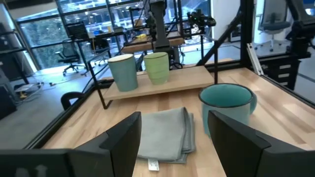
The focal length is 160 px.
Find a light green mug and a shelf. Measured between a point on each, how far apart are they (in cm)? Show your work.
Light green mug: pixel (157, 67), depth ≈ 55.5 cm
Shelf: pixel (187, 80), depth ≈ 58.6 cm
Gap in the image plane ≈ 11.8 cm
Depth gap = 58.6 − 55.5 = 3.1 cm
Distance = √(gap in the image plane² + depth gap²) = √(11.8² + 3.1²) = 12.2 cm
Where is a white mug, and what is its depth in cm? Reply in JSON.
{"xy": [123, 72], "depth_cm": 55.0}
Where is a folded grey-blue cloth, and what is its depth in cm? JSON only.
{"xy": [167, 130], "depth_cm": 39.0}
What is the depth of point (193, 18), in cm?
199.9
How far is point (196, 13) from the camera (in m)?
2.001
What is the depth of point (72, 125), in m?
0.519
